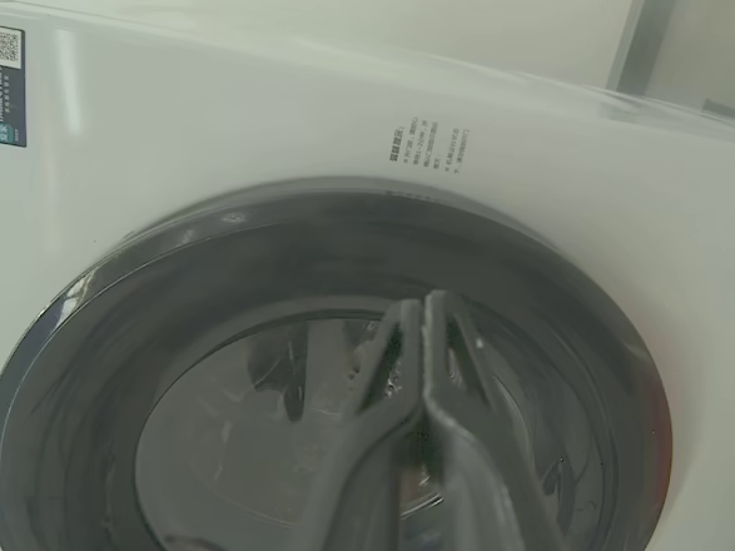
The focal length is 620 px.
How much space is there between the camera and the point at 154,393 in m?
0.434

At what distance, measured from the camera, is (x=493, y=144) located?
0.372 m

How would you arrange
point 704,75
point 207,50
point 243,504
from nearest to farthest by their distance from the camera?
point 207,50
point 243,504
point 704,75

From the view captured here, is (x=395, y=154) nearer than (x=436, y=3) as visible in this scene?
Yes

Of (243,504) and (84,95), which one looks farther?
(243,504)

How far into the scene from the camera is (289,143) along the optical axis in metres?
0.368

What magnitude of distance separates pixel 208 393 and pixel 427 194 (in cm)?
22.6

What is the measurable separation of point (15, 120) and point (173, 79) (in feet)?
0.327

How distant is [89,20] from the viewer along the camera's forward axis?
35.2 cm

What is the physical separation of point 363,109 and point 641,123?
0.186 m

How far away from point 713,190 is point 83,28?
404 millimetres

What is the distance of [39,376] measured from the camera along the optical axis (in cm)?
39.1

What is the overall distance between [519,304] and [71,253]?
281mm

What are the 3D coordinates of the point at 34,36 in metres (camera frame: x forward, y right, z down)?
(0.354, -0.186, -0.134)

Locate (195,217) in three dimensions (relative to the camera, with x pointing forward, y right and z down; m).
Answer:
(0.353, -0.095, -0.033)

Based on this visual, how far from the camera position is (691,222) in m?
0.405

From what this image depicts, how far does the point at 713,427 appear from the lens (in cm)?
48.6

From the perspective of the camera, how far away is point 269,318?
0.398 metres

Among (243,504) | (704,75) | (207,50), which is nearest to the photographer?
(207,50)

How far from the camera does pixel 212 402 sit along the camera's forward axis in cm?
46.6

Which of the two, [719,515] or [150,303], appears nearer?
[150,303]

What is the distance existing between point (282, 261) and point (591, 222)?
20.2cm

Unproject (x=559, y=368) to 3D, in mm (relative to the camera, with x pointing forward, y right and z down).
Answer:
(419, 133, 65)
